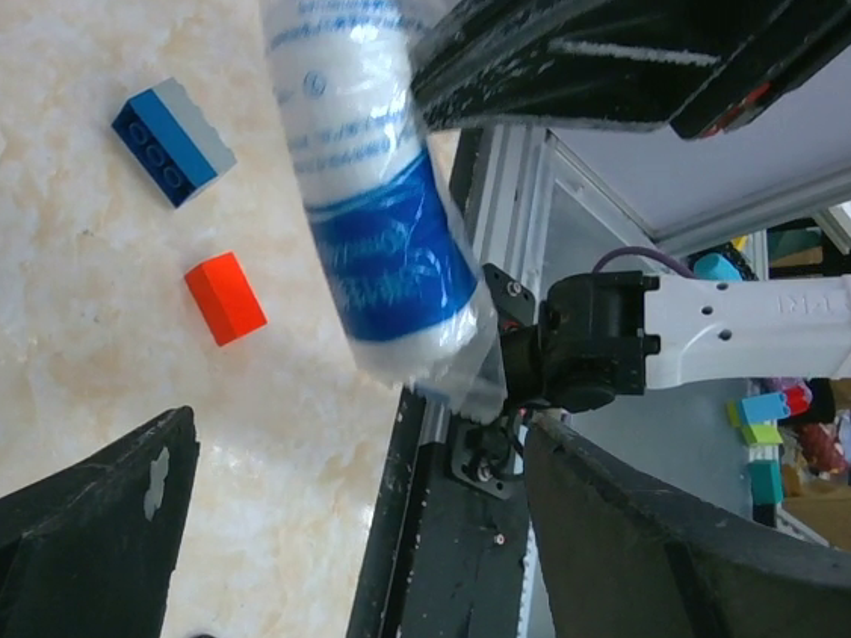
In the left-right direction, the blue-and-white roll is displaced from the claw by 0.4cm to the right.
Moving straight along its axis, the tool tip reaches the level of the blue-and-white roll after 2.6cm.
